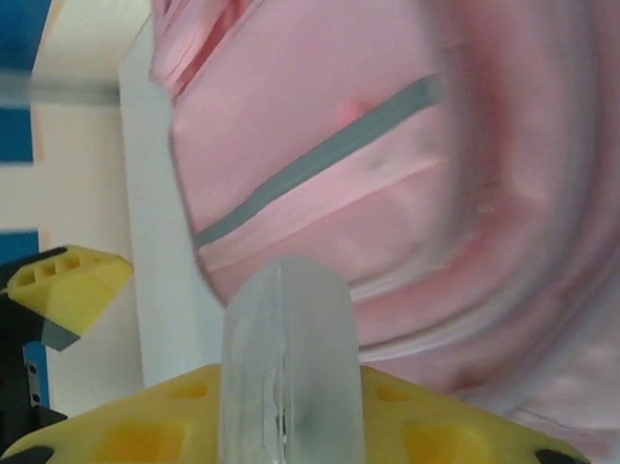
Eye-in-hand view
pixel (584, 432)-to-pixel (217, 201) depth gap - 101 mm
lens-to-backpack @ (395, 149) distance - 187 mm
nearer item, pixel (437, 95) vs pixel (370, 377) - Pixel (370, 377)
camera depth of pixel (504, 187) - 180 mm
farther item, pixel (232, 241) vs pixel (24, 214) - Pixel (24, 214)
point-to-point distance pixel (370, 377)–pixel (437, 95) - 116 mm
